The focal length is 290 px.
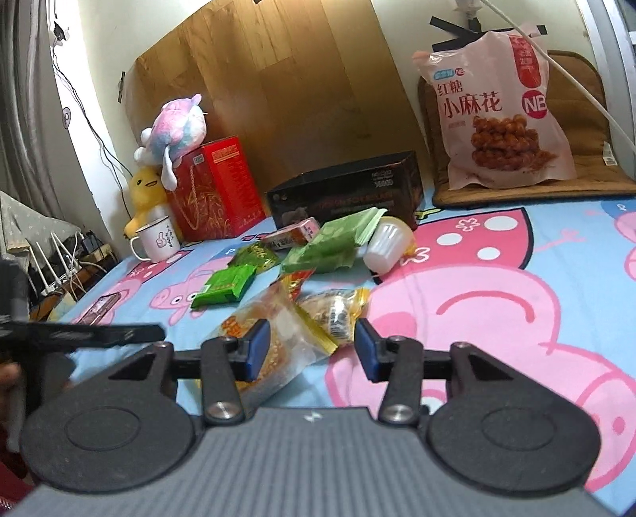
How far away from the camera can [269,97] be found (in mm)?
536

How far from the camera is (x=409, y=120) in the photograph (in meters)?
0.464

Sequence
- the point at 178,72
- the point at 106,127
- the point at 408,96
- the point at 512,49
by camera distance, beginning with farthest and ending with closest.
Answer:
the point at 106,127 → the point at 178,72 → the point at 408,96 → the point at 512,49

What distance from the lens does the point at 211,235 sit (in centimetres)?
62.1

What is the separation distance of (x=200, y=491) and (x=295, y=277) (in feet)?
0.850

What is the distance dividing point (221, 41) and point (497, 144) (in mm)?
579

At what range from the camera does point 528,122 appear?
0.295m

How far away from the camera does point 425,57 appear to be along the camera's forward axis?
0.374 meters

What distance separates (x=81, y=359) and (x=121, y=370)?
0.389m

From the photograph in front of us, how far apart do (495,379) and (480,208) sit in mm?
325

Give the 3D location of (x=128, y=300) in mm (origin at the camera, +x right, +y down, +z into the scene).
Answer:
(-326, 86, 453)

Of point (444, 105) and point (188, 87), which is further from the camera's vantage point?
point (188, 87)

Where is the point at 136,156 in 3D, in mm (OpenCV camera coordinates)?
(-429, -239, 613)

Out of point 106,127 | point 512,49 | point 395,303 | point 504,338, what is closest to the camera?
point 504,338

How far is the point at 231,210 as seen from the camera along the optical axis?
1.876 feet

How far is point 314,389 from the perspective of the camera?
0.185 m

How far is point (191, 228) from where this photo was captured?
652 millimetres

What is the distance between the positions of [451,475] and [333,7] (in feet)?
1.962

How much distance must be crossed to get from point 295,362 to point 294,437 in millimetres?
107

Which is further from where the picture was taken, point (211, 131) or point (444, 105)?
point (211, 131)

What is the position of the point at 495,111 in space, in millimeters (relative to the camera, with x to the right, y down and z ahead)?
(261, -198, 321)

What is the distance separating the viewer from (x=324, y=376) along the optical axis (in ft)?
0.629

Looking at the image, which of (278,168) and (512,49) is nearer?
(512,49)
